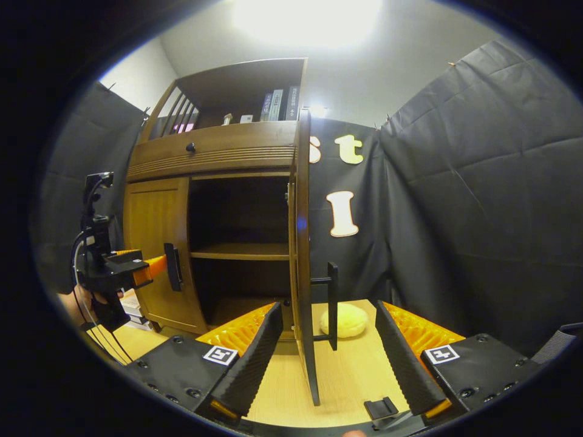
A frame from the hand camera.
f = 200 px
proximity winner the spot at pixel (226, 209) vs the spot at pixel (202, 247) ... the spot at pixel (202, 247)
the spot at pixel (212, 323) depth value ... 0.523 m
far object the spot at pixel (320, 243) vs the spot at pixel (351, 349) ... the spot at pixel (320, 243)
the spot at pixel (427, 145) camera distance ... 0.738 m
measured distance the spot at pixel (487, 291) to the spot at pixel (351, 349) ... 0.537 m
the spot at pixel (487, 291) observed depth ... 0.373 m
